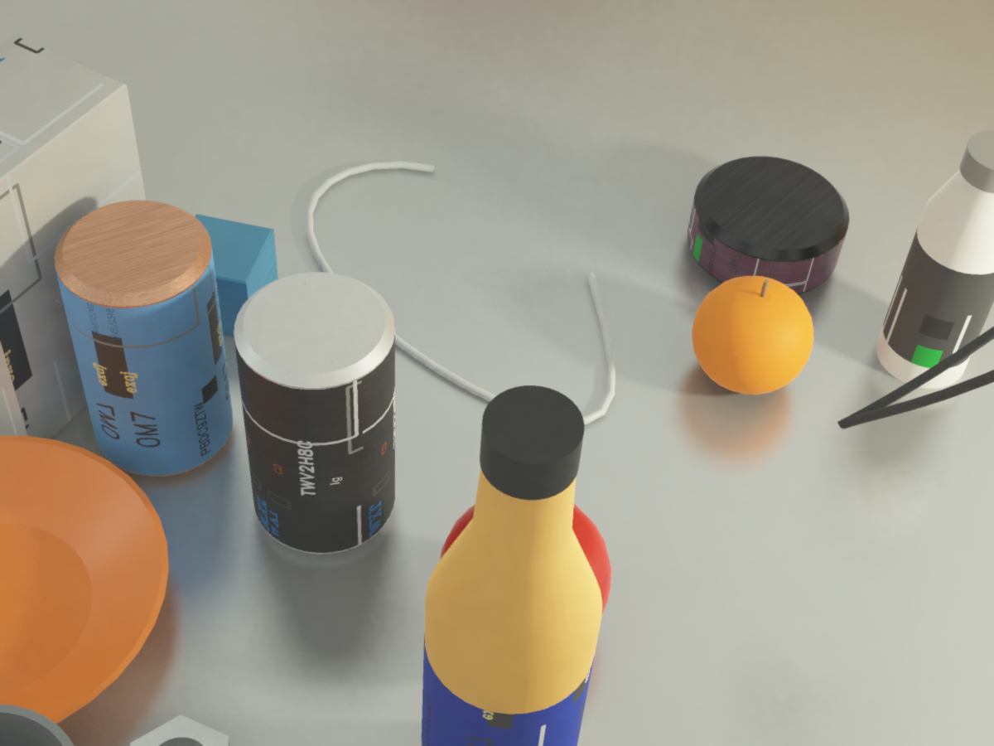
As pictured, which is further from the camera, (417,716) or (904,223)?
(904,223)

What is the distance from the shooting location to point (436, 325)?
772 millimetres

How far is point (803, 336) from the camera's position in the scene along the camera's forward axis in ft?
2.362

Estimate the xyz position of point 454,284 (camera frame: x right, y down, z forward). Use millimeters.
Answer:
(-23, -48, 793)

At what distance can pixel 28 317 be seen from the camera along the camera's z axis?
2.139 ft

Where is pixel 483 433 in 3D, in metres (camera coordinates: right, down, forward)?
(-0.004, 0.018, 0.425)

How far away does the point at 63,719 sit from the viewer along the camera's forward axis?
58.3 centimetres

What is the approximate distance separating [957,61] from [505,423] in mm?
646

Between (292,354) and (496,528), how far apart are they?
0.174 meters

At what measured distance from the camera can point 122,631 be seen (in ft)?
2.035

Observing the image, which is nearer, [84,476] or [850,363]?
[84,476]

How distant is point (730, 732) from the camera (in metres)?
0.621

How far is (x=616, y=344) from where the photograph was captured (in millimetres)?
770

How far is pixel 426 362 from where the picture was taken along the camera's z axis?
2.459ft

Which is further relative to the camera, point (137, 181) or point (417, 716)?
point (137, 181)

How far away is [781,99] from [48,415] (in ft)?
1.607

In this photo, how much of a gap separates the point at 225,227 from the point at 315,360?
0.631ft
